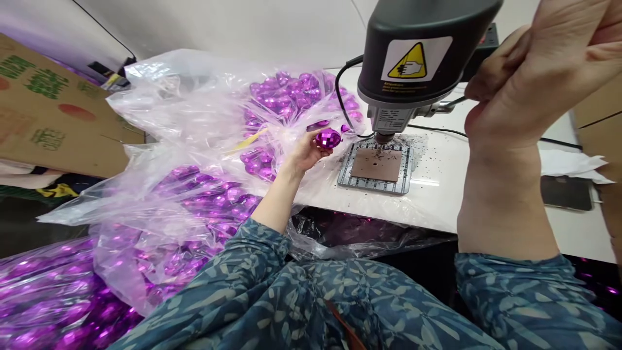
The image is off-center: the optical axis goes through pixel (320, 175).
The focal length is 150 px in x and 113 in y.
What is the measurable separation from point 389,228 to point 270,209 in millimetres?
415

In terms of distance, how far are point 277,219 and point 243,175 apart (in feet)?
0.762

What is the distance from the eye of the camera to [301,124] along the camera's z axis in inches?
16.34

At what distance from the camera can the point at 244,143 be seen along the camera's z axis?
1.237 feet

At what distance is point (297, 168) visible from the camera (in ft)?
1.075

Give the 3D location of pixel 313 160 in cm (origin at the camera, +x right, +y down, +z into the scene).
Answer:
(-1.5, -4.6, 35.5)

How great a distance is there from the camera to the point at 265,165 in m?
0.462

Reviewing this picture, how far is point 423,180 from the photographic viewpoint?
1.255ft

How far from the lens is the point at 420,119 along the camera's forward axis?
18.25 inches

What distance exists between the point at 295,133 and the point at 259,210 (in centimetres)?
26.0

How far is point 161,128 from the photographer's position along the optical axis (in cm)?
32.8

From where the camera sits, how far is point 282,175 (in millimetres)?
326

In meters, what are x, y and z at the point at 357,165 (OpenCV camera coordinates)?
(0.099, -0.034, 0.405)

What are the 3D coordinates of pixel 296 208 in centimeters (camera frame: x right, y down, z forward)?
(-6.3, 11.9, 42.0)

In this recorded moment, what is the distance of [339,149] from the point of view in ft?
1.436
